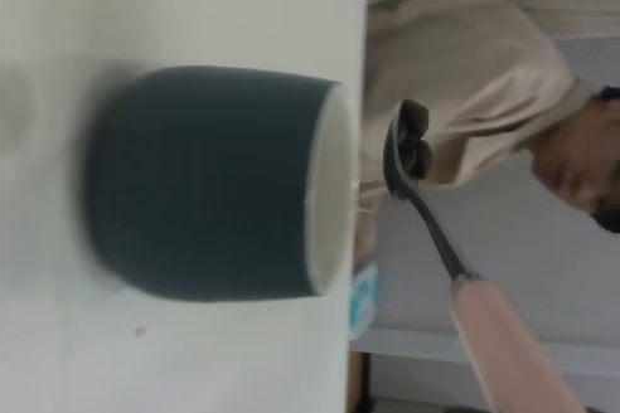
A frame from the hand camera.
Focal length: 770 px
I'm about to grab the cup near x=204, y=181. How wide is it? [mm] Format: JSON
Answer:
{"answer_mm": 114}
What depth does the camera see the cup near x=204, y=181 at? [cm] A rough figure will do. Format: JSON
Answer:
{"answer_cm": 26}
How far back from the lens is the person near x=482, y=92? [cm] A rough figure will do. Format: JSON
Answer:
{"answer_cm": 105}
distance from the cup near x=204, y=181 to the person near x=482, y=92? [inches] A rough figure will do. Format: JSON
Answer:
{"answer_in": 35}
